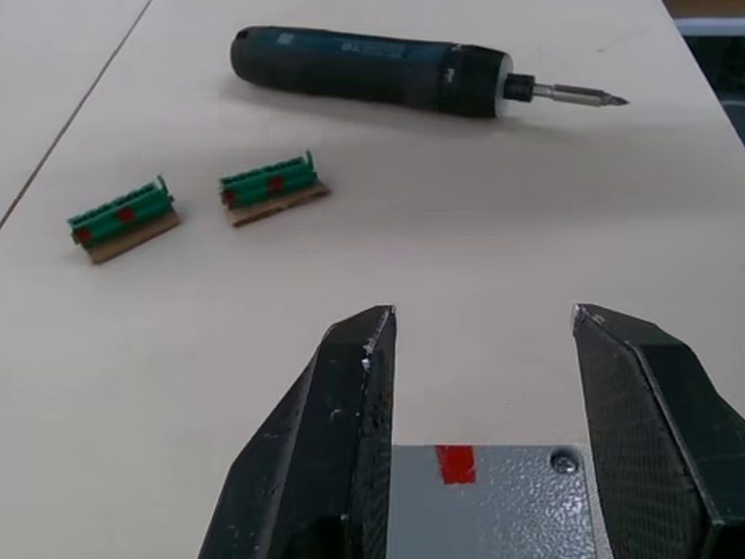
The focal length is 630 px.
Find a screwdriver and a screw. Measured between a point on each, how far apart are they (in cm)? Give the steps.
Screwdriver: pixel (461, 79), depth ≈ 34.7 cm
Screw: pixel (564, 461), depth ≈ 16.7 cm
Gap across the image ≈ 15.8 cm
Depth gap = 34.7 - 16.7 = 18.0 cm
Distance = sqrt(gap across the image^2 + depth gap^2) = sqrt(15.8^2 + 18.0^2) = 24.0 cm
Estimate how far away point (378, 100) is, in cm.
37.5
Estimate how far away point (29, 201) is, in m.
0.330
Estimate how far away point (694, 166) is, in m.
0.333
